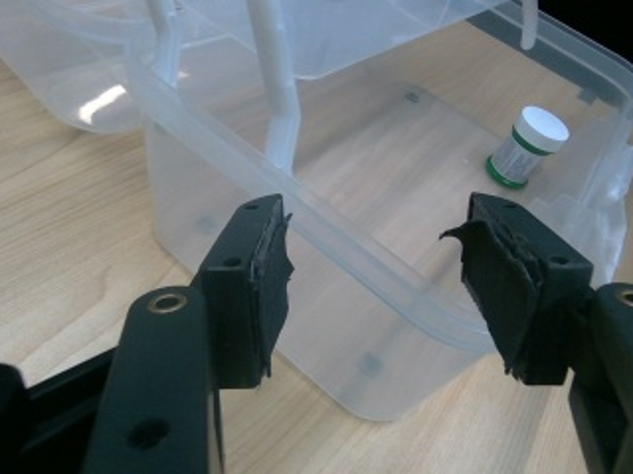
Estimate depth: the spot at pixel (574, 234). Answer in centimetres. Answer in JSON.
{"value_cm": 17.6}
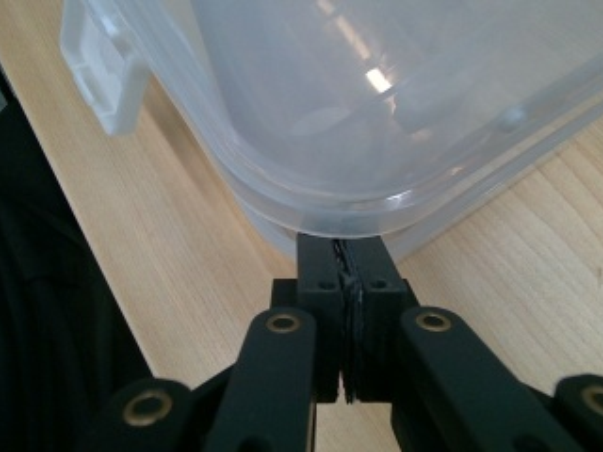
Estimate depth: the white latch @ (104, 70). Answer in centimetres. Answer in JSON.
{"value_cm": 19.4}
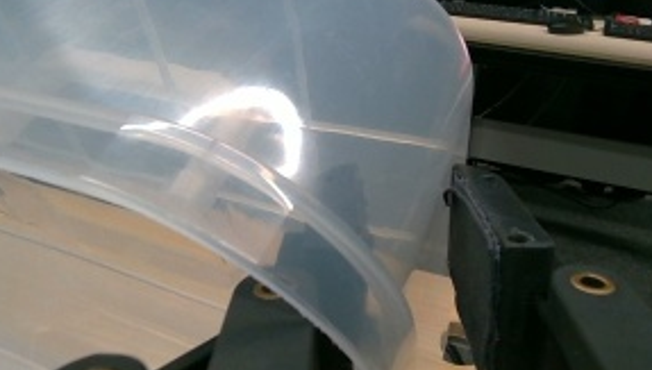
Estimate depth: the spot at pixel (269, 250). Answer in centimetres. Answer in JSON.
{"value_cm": 7.3}
